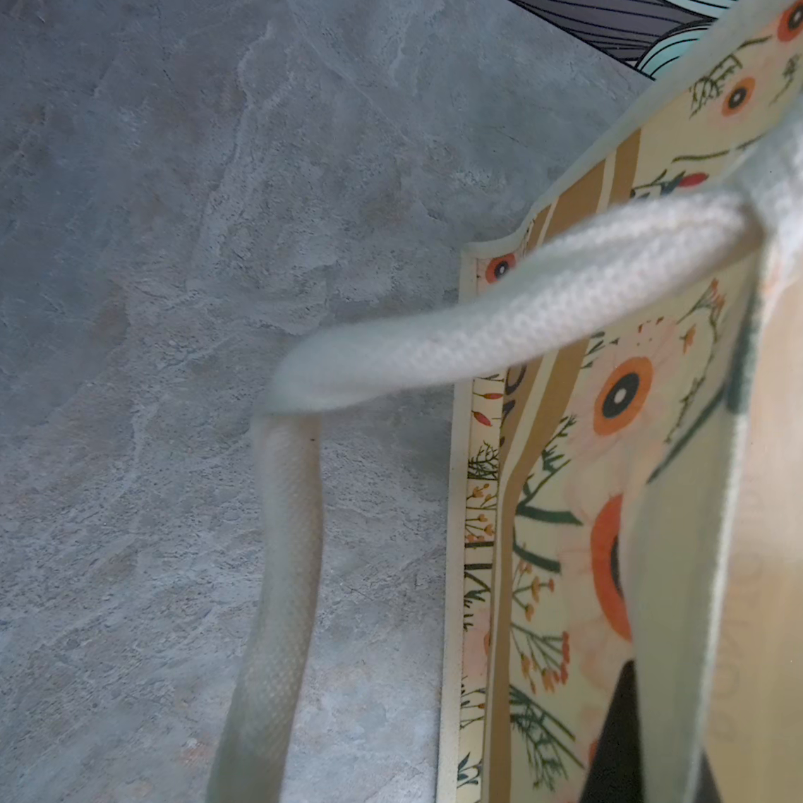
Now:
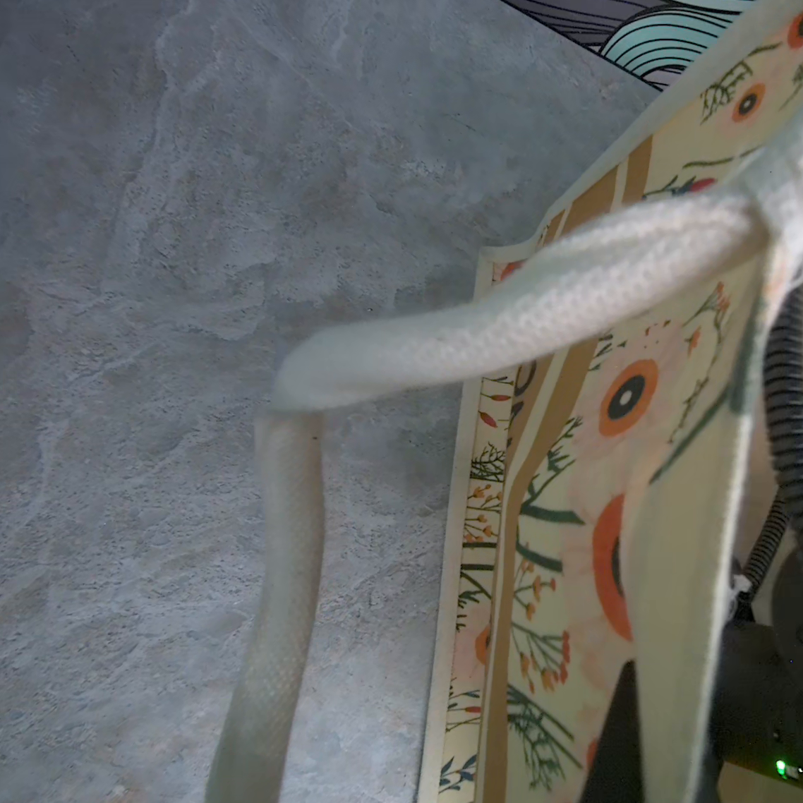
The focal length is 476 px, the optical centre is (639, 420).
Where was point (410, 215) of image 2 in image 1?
[458, 221]
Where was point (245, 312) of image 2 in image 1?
[309, 309]
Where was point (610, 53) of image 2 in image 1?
[645, 68]
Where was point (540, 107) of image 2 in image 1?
[579, 119]
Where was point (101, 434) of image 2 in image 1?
[184, 417]
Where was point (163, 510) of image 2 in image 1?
[235, 489]
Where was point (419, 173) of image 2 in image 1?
[467, 182]
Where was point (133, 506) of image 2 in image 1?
[209, 484]
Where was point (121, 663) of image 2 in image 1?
[196, 627]
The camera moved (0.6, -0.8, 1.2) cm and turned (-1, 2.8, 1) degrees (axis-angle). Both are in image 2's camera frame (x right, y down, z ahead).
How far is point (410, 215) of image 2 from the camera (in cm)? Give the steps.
Same point in image 1: (458, 221)
Lens distortion: small, but non-square pixels can throw off triangulation
Depth ≈ 34.9 cm
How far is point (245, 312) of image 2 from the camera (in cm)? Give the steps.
Same point in image 1: (309, 309)
Lens distortion: small
Without the rotation = (309, 309) rotated by (1, -2.8, -1) degrees = (270, 302)
Disparity in x = 270 - 245 = 25 px
Pixels from centre = 270 - 639 = -369 px
Depth = (focal length * move right - pixels from centre * move ahead) / disparity = (476 * 0.6 - (-369) * 1.2) / 25 = (285.6 - (-442.8)) / 25 = 728.4 / 25 = 29.1 cm
